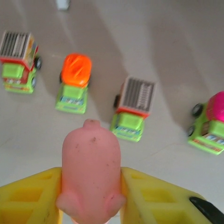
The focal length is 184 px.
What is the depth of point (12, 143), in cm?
18.1
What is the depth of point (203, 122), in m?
0.163
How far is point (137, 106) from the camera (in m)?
0.149
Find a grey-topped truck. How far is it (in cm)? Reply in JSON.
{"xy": [18, 60], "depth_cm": 16.4}
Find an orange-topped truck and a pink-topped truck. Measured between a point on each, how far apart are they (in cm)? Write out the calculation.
Orange-topped truck: at (74, 83), depth ≈ 16.0 cm
Pink-topped truck: at (216, 122), depth ≈ 15.1 cm
Offset across the image ≈ 12.4 cm
Depth offset = 16.0 - 15.1 = 0.9 cm
Distance = √(offset across the image² + depth offset²) = √(12.4² + 0.9²) = 12.4 cm
